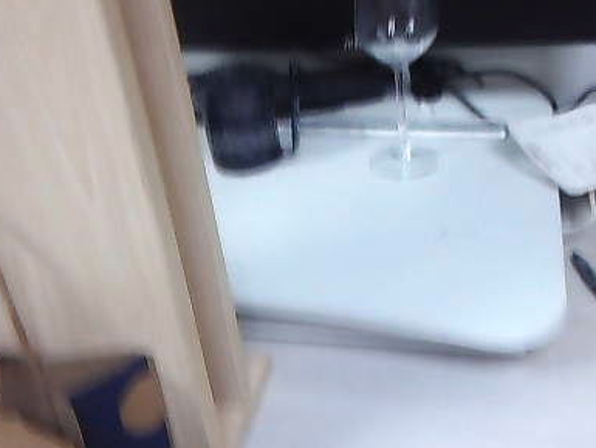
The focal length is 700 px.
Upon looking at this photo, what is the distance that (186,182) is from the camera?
41.1 cm

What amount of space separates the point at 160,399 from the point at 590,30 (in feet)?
1.793

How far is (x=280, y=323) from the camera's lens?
1.879 ft

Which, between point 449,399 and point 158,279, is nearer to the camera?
point 158,279

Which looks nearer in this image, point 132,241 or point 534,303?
point 132,241

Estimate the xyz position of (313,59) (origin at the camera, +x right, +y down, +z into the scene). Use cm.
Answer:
(1.9, -20.6, 87.8)

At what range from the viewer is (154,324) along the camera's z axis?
39.9cm

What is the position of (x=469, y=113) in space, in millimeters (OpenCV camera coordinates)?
(198, -127, 795)

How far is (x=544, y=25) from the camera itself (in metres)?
0.700

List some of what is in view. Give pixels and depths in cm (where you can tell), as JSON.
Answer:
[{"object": "wine glass", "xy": [397, 20]}, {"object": "board", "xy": [11, 20], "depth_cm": 32.0}]

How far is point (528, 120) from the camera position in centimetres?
72.5

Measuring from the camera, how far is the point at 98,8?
30.9 cm

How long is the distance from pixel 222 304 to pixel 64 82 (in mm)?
186

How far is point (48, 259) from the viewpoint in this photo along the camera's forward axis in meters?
0.391

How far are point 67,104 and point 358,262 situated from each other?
11.96 inches

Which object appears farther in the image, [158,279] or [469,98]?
[469,98]

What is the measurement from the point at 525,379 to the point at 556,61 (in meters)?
0.462

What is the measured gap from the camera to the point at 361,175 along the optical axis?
27.80 inches
